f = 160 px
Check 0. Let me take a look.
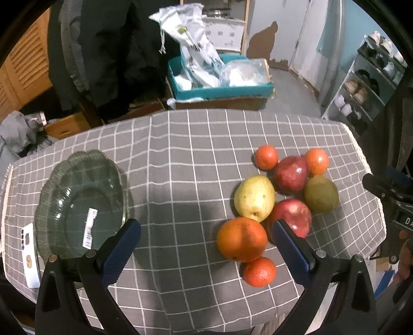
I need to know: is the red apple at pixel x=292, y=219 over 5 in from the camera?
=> Yes.
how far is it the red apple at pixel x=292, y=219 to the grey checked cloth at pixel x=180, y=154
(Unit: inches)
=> 8.2
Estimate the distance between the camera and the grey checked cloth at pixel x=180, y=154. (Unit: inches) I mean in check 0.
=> 10.7
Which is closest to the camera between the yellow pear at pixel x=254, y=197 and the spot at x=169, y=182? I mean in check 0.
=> yellow pear at pixel x=254, y=197
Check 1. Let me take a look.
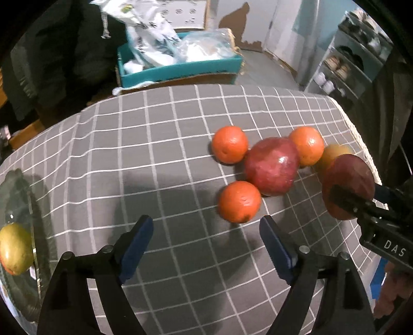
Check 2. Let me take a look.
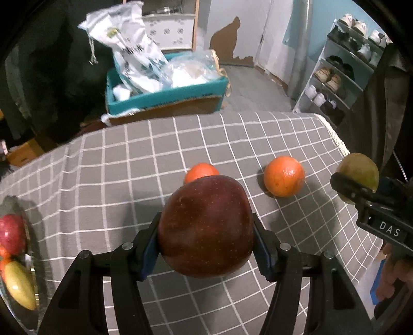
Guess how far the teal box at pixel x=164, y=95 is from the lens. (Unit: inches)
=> 14.3
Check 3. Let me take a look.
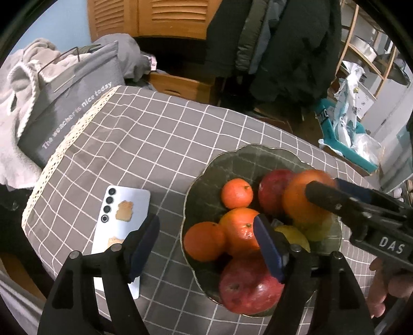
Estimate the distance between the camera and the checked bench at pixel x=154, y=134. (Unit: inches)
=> 10.8
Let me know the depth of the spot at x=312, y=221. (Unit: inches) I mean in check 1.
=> 7.2
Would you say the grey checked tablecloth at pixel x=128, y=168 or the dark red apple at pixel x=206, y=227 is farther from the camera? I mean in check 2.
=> grey checked tablecloth
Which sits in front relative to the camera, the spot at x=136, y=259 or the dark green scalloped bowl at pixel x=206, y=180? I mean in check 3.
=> spot at x=136, y=259
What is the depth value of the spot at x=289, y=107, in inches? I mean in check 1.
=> 10.3
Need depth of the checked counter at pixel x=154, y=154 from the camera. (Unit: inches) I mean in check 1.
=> 7.5
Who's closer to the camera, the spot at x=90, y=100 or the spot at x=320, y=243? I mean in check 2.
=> spot at x=320, y=243
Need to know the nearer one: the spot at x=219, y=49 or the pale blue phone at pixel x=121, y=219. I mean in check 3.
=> pale blue phone at pixel x=121, y=219
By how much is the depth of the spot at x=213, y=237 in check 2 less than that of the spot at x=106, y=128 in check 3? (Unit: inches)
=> 7.5
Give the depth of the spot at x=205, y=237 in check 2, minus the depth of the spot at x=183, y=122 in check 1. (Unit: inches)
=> -5.7
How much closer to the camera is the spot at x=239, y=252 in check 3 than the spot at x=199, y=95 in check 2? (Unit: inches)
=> 10.1
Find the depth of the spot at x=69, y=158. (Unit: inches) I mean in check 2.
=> 7.4
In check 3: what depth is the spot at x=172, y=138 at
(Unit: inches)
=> 10.9
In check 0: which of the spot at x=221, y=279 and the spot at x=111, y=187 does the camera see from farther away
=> spot at x=111, y=187
